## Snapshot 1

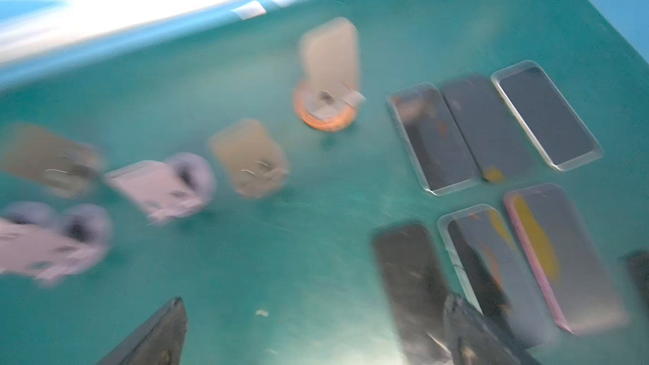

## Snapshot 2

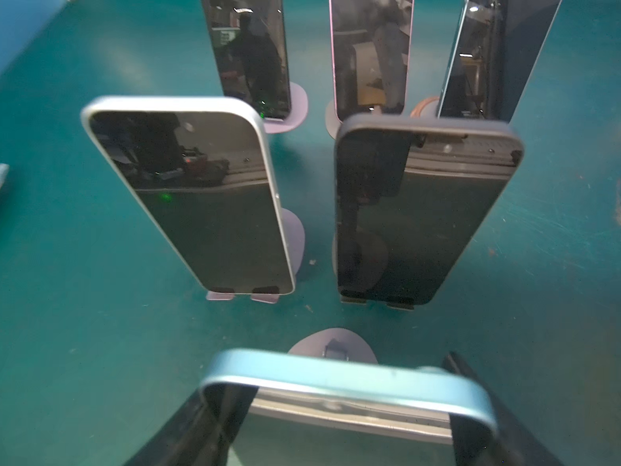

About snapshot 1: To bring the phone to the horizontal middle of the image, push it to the left.
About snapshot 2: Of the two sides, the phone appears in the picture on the left.
